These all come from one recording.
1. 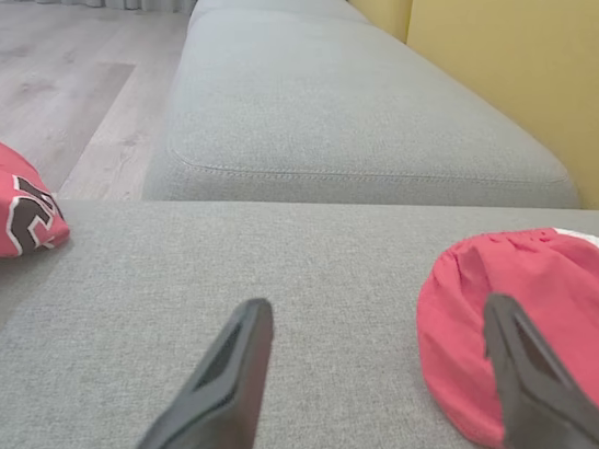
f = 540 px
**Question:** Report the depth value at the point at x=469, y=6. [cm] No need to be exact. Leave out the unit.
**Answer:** 118

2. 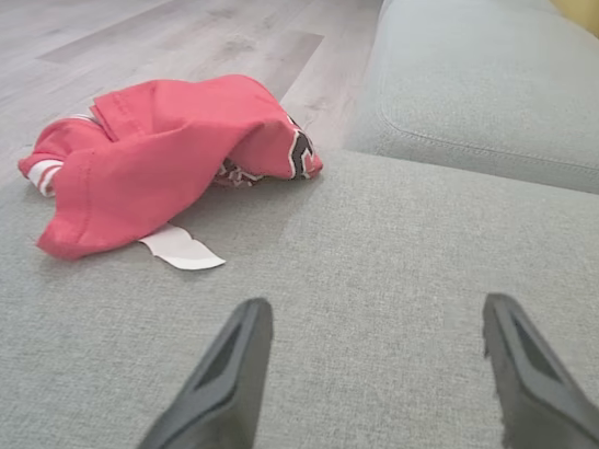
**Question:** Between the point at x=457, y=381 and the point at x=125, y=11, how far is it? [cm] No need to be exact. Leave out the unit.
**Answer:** 243

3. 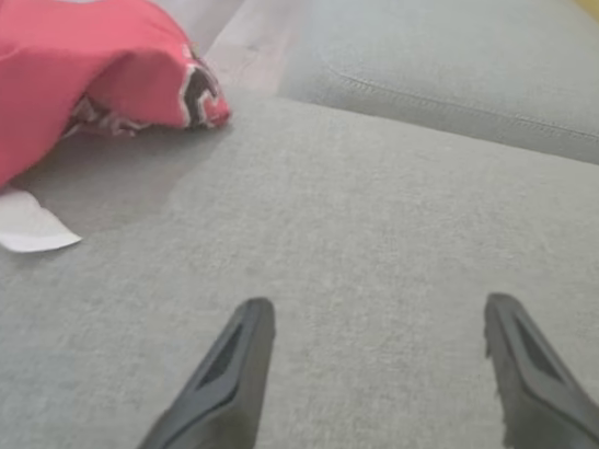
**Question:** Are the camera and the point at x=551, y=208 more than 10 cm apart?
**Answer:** Yes.

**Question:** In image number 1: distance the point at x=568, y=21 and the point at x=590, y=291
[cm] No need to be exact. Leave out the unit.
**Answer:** 74

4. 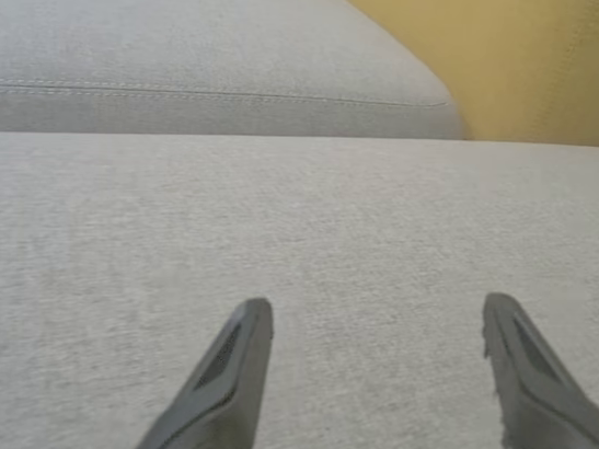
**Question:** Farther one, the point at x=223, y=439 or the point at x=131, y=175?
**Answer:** point at x=131, y=175

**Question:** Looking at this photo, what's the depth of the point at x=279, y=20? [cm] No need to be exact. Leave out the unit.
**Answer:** 60

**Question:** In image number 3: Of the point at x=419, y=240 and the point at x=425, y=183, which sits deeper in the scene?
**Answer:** point at x=425, y=183

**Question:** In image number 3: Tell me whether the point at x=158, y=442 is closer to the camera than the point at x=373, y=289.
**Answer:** Yes.

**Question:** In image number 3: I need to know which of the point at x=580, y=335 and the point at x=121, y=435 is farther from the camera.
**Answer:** point at x=580, y=335

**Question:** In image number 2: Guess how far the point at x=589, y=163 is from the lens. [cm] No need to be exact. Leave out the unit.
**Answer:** 60

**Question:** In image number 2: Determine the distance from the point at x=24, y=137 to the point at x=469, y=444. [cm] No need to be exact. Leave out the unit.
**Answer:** 131

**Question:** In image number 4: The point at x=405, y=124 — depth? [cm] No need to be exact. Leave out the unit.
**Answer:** 57

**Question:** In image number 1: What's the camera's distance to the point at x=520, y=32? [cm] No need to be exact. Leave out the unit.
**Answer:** 94

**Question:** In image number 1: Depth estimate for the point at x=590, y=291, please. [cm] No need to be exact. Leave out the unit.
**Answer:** 22

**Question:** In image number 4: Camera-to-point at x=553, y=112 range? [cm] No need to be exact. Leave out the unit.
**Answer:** 57

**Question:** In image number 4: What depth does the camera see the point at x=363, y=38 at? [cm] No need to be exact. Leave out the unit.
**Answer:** 65

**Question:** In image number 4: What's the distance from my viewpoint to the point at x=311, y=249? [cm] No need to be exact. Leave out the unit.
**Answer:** 23

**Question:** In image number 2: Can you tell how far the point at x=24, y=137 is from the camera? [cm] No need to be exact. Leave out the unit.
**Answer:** 129

